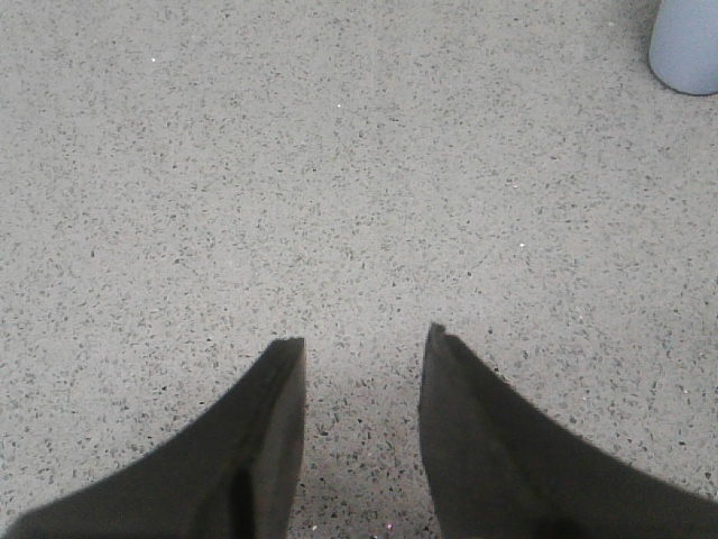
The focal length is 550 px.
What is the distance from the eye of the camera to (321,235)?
1.020ft

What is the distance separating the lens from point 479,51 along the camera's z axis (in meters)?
0.372

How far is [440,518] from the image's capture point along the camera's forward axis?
101mm

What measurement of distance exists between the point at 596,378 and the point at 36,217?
1.046 ft

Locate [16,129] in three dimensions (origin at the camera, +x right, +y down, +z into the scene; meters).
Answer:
(-0.220, -0.073, 0.355)

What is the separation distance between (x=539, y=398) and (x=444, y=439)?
0.184 meters

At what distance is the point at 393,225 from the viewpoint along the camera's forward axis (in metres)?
0.312

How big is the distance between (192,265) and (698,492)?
268 mm

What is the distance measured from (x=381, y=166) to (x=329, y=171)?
3.2 centimetres

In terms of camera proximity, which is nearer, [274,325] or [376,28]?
[274,325]

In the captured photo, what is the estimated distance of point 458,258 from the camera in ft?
0.987

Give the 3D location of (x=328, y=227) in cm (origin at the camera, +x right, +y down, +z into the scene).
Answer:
(-1.8, -1.0, 31.3)

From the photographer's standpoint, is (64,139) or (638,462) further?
(64,139)

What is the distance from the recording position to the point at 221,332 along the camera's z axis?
286 millimetres

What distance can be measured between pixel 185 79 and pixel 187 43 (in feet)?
0.108

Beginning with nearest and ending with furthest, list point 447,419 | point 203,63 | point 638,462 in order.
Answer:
point 447,419 < point 638,462 < point 203,63

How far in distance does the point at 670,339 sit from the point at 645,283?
0.101 ft

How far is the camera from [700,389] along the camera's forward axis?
0.265 metres

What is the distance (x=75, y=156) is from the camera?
1.126 ft

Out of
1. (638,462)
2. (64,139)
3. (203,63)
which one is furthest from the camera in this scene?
(203,63)

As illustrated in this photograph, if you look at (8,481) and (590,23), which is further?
(590,23)

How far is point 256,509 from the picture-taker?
7.8 centimetres

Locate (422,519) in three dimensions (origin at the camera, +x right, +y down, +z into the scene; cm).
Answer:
(2.7, 12.1, 24.4)
